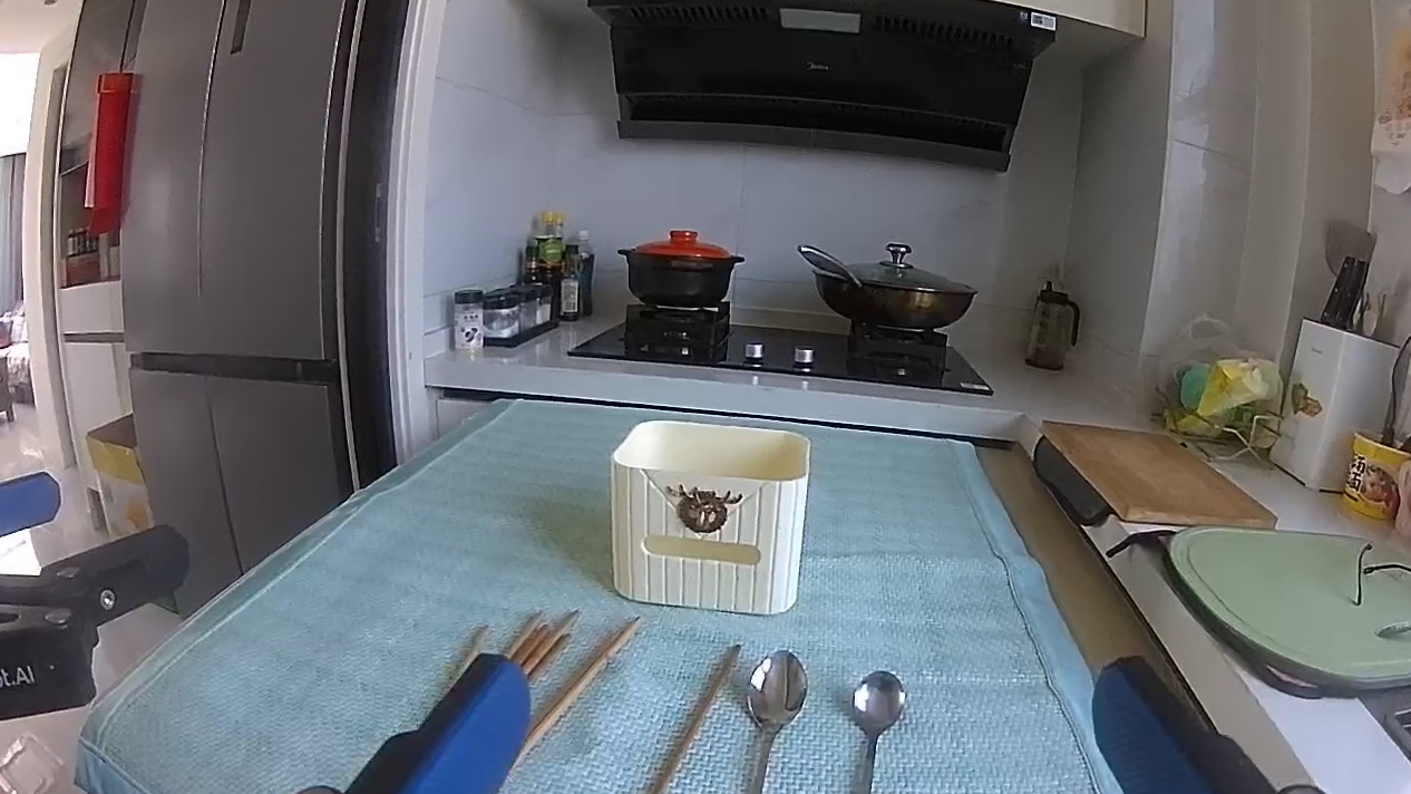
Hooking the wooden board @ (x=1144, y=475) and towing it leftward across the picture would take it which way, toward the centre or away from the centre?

toward the centre

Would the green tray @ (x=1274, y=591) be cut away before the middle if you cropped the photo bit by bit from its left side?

no

